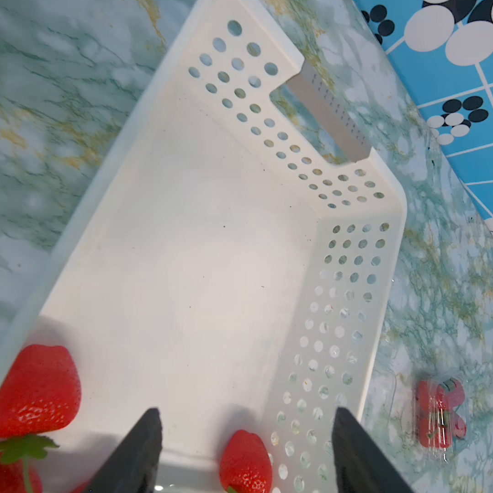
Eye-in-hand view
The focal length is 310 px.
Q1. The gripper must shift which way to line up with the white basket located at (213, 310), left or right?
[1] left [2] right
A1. 1

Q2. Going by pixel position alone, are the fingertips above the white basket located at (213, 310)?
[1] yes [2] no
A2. 2

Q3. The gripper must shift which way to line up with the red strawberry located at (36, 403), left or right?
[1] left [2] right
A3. 1

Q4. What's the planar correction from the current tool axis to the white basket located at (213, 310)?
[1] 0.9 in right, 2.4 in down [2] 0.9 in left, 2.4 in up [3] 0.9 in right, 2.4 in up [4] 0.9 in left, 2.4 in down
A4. 4

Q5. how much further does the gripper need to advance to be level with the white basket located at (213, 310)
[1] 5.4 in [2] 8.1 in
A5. 1

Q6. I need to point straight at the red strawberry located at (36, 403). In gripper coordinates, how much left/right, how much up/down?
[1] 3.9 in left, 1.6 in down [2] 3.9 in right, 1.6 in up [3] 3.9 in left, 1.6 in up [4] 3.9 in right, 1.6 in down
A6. 1

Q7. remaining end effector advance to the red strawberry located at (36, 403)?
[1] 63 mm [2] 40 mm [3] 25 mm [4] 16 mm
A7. 2

